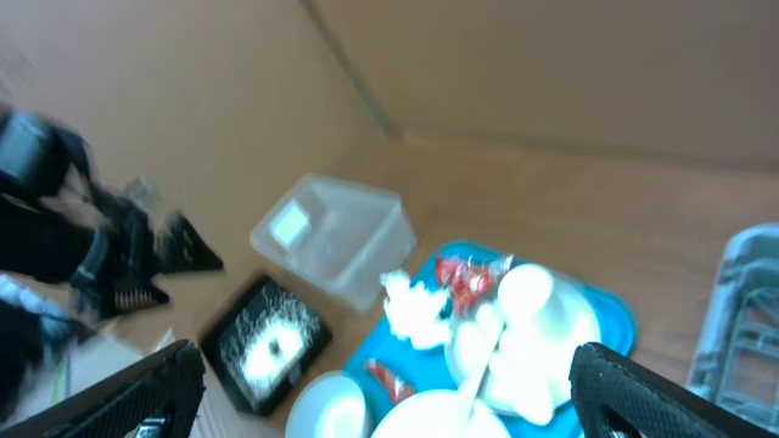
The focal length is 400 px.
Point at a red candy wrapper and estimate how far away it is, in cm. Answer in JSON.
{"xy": [398, 388], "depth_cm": 51.9}
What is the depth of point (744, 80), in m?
0.433
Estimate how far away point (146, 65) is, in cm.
71.7
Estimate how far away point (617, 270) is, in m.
0.489
